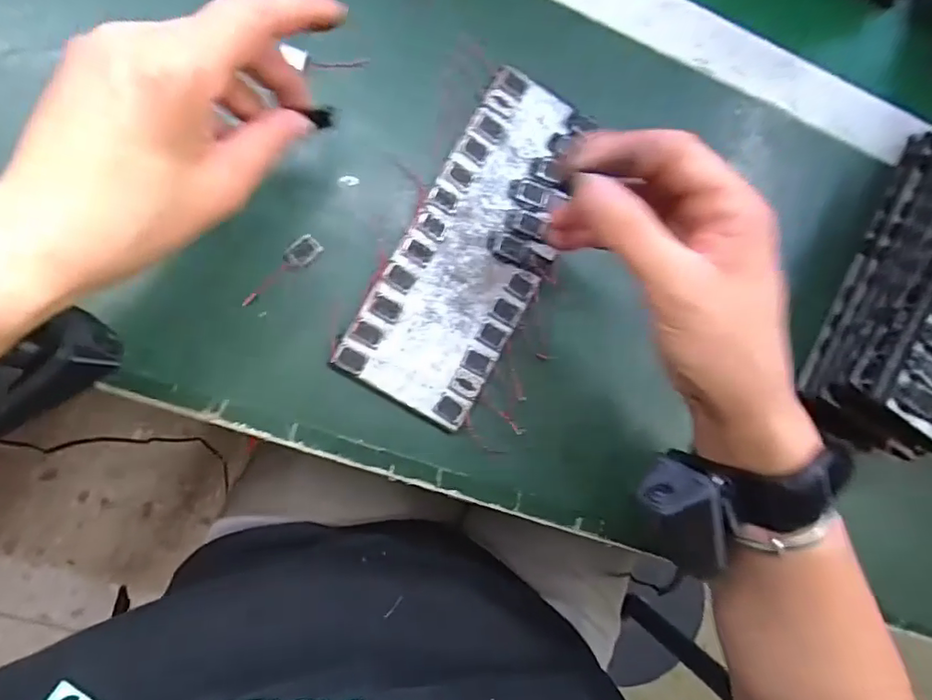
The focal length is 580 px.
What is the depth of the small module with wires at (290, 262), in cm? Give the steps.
Edges: (241, 305), (317, 239)
True size ≈ 5.4 cm
Size in the image = √((317 − 241)² + (305 − 239)²) = 101 px
Distance from the camera = focal length × true size ÷ size in the image = 580 × 5.4 ÷ 101 = 31.0 cm
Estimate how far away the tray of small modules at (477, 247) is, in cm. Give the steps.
Edges: (561, 99), (389, 398)
True size ≈ 19.8 cm
Size in the image = √((561 − 389)² + (398 − 99)²) = 345 px
Distance from the camera = focal length × true size ÷ size in the image = 580 × 19.8 ÷ 345 = 33.3 cm
